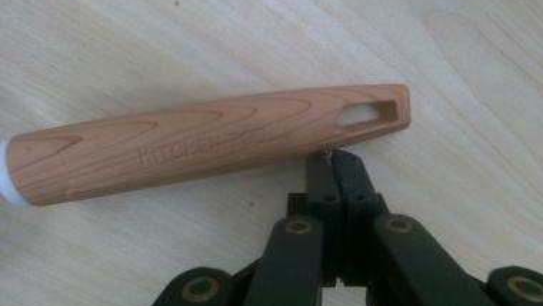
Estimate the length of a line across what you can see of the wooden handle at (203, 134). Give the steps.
Actual size ≈ 2.3 cm
Opposite edges: (198, 104), (210, 174)
Size in pixels = sqrt((210 - 198)^2 + (174 - 104)^2) = 71 px
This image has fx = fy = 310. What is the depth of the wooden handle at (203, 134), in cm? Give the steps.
Distance from the camera = focal length * actual size / size in pixels = 310 * 2.3 / 71 = 10.0 cm
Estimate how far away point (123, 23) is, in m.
0.11
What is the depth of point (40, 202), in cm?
9.1
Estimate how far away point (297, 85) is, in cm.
11.8
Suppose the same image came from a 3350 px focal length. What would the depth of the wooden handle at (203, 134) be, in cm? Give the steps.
Distance from the camera = focal length * actual size / size in pixels = 3350 * 2.3 / 71 = 108.5 cm
